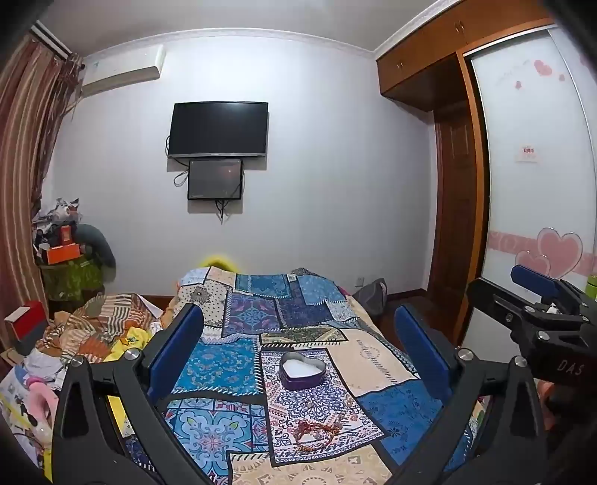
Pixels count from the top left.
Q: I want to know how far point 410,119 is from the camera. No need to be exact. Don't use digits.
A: one hundred ninety-one centimetres
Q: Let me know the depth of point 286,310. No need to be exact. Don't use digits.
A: eighty-eight centimetres
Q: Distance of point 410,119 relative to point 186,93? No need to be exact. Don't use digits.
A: two hundred nine centimetres
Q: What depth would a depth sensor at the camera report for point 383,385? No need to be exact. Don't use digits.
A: thirty-nine centimetres
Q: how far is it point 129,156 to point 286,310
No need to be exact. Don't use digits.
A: one hundred sixty-four centimetres
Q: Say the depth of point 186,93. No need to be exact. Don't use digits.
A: one hundred thirty-eight centimetres
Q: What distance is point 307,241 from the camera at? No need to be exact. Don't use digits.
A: one hundred eighty-three centimetres
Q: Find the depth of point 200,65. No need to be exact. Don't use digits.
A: one hundred thirty-five centimetres
